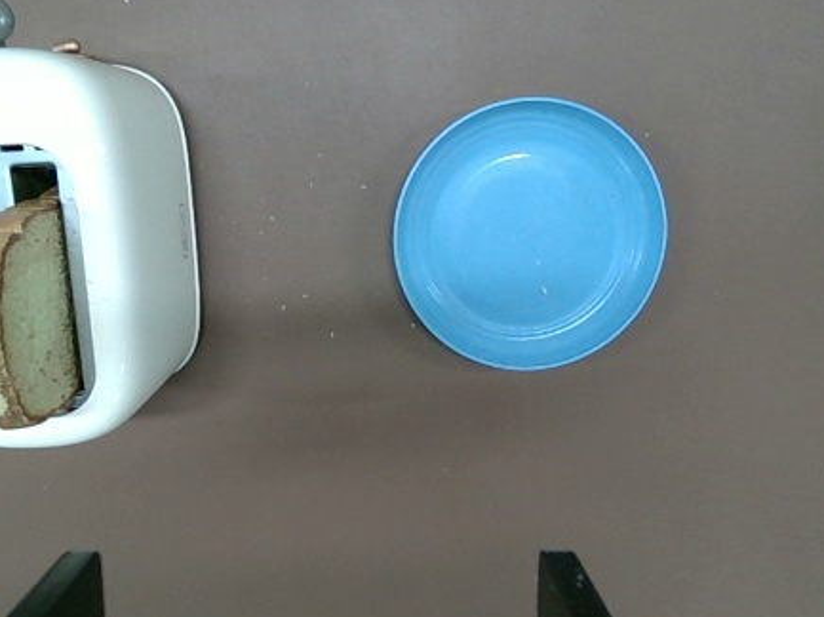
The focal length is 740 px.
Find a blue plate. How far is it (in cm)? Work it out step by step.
Pixel: (529, 227)
Opposite edges: (394, 233), (667, 233)
Size in the image = 667 - 394 = 273 px
Physical size ≈ 19.6 cm
Distance from the camera = focal length * physical size / size in the image = 740 * 19.6 / 273 = 53.1 cm
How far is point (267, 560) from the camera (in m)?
0.608
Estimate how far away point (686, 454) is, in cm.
59.0
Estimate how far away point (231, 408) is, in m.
0.582
